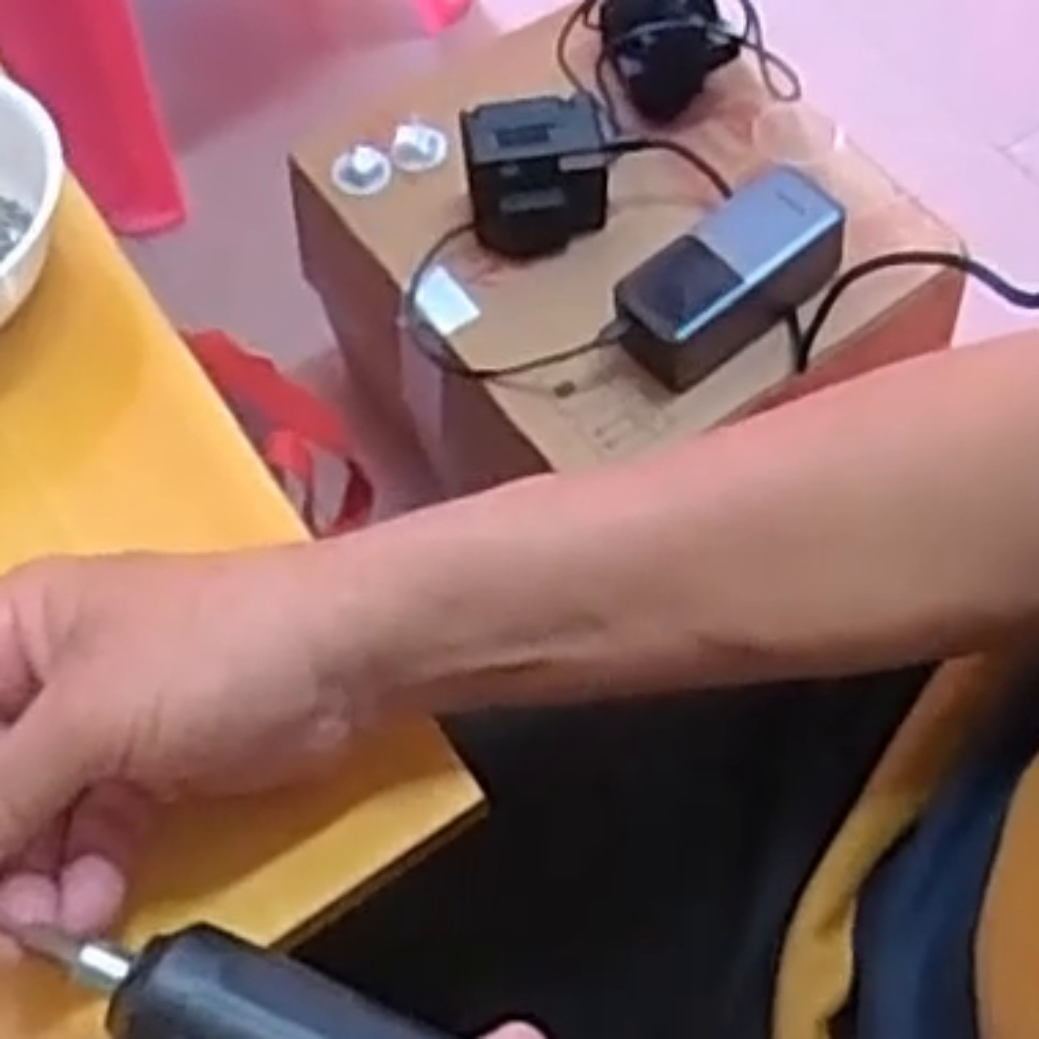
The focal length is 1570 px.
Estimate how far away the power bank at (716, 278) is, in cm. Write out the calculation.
Opposite edges: (630, 358), (835, 197)
True size ≈ 14.1 cm
Apparent size = √((835 − 630)² + (358 − 197)²) = 261 px
Distance from the camera = focal length × true size / apparent size = 1570 × 14.1 / 261 = 84.8 cm
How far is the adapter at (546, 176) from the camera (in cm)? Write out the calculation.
Opposite edges: (536, 95), (536, 259)
True size ≈ 9.2 cm
Apparent size = 259 − 95 = 164 px
Distance from the camera = focal length × true size / apparent size = 1570 × 9.2 / 164 = 88.1 cm
